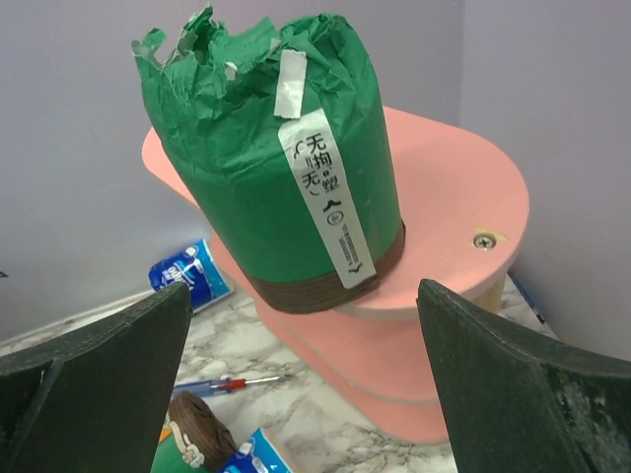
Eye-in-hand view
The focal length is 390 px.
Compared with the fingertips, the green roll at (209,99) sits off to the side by 33 millimetres to the left.
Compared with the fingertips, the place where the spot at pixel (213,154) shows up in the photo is higher.
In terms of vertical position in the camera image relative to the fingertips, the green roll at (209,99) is further up.
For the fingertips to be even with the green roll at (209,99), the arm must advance 49 millimetres.
